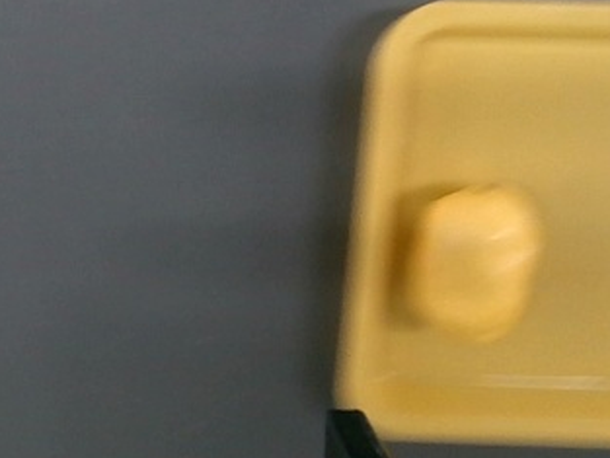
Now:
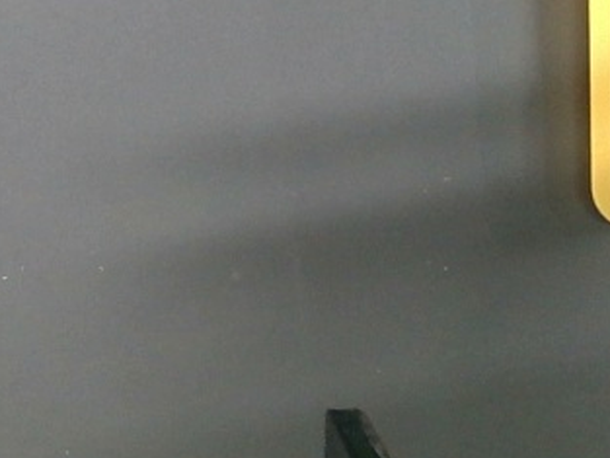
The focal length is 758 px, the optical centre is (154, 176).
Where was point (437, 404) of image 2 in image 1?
out of view
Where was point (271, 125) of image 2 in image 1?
[26, 253]
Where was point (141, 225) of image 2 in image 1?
out of view
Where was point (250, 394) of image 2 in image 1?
out of view
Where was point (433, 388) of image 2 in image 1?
out of view
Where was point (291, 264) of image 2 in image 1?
[35, 392]
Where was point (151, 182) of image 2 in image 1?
out of view
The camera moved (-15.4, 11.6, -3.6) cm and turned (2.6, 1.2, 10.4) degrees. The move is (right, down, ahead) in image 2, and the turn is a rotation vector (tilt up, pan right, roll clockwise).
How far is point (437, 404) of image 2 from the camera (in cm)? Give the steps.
Match in image 1: out of view, so can't triangulate
Depth by eye: about 55.1 cm
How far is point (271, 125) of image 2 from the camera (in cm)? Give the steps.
Match in image 1: (26, 253)
Lens distortion: small
With the camera's turn undone = (26, 253) rotated by (-2.6, -1.2, -10.4) degrees = (28, 312)
Parallax in x = 28 - 271 = -243 px
Pixels from centre = 28 - 154 = -126 px
Depth = (focal length * move right - pixels from centre * move ahead) / parallax = (758 * (-15.4) - (-126) * (-3.6)) / (-243) = (-11673.2 - 453.6) / (-243) = -12126.8 / (-243) = 49.9 cm
